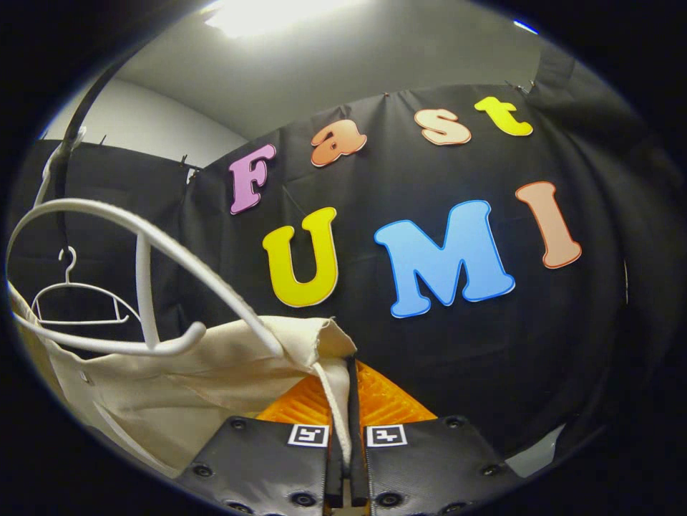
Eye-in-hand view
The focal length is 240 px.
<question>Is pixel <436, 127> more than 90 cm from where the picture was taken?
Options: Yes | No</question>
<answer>No</answer>
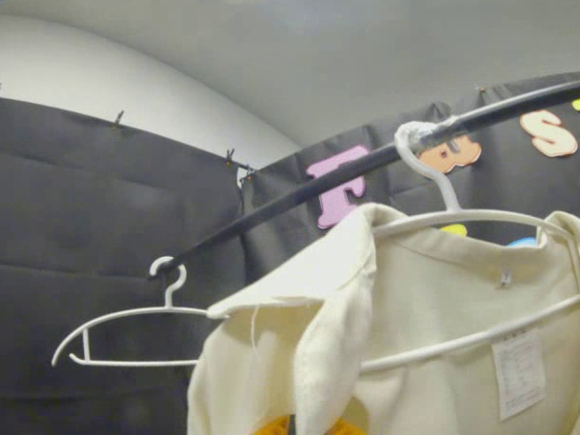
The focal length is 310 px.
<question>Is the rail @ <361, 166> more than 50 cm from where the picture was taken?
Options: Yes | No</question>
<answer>No</answer>
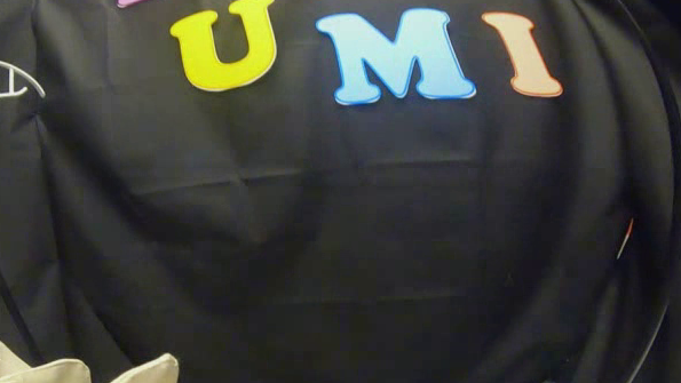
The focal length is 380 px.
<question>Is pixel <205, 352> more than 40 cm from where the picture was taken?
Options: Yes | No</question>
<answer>Yes</answer>
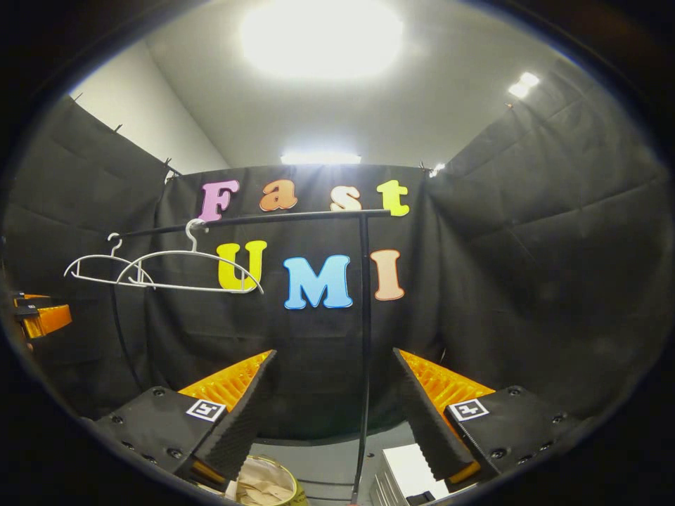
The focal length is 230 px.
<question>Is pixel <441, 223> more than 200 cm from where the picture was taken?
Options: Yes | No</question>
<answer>No</answer>
